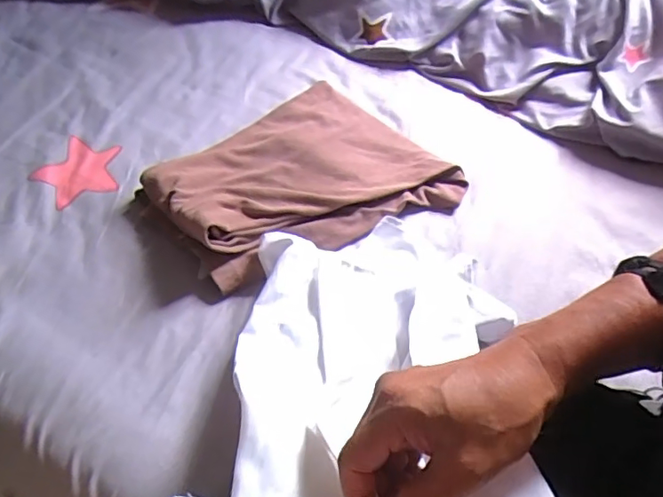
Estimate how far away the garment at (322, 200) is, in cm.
64.5
